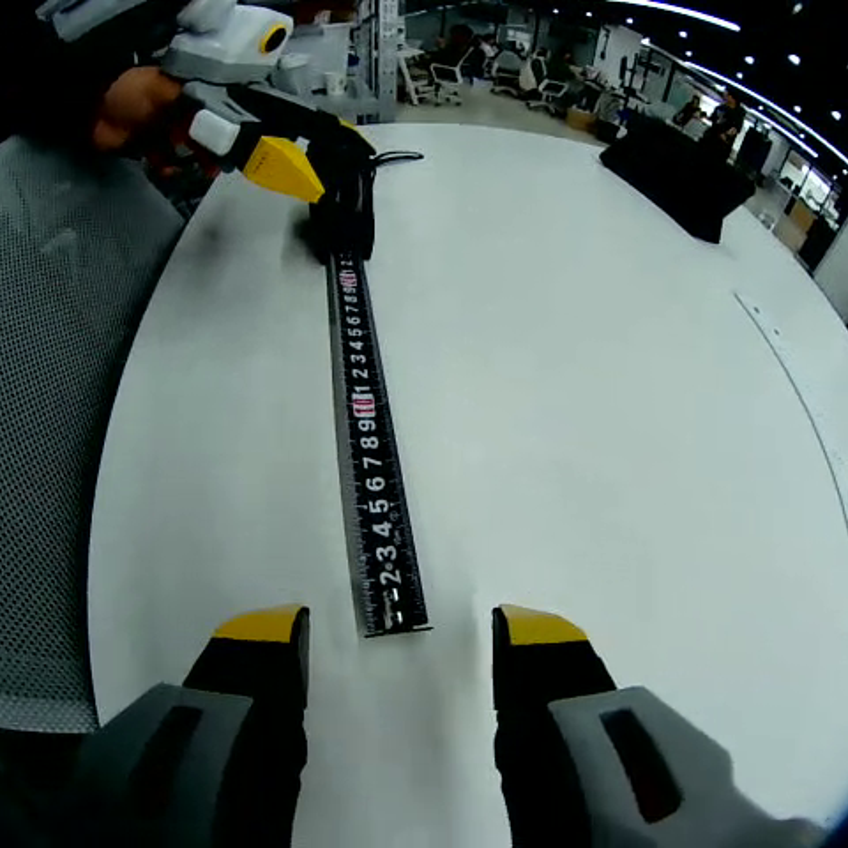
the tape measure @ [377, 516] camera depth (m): 0.148
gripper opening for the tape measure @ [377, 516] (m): 0.027
